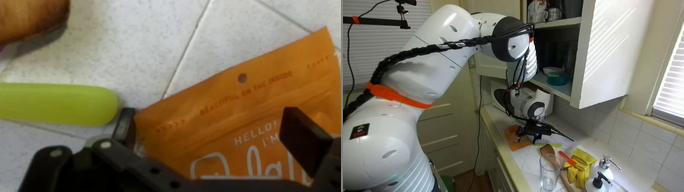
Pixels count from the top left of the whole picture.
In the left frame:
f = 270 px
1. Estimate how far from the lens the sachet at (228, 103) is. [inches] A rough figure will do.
7 in.
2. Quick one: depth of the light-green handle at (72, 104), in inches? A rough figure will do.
5 in.
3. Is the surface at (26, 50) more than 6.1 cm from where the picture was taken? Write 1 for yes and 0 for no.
1
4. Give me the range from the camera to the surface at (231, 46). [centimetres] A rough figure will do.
16 cm.
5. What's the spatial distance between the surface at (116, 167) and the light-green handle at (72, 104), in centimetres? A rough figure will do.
5 cm.
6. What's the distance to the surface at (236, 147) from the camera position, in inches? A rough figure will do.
7 in.
